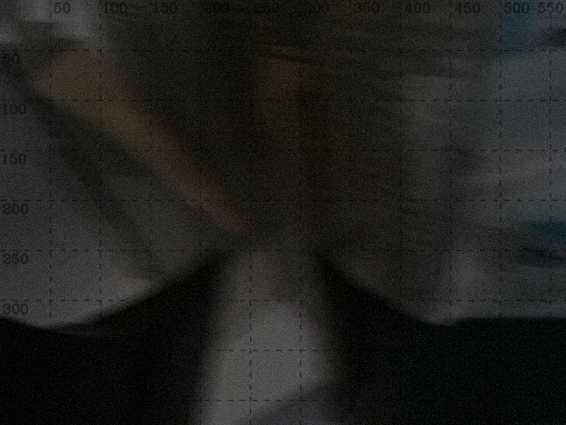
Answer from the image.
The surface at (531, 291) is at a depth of 0.110 m.
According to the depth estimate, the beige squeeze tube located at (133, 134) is 0.155 m from the camera.
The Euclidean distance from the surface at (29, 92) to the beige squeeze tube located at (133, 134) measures 0.046 m.
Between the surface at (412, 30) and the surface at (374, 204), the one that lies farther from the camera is the surface at (374, 204).
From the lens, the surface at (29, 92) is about 0.147 m away.
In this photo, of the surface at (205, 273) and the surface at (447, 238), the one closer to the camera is the surface at (447, 238).
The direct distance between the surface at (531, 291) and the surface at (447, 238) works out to 0.054 m.
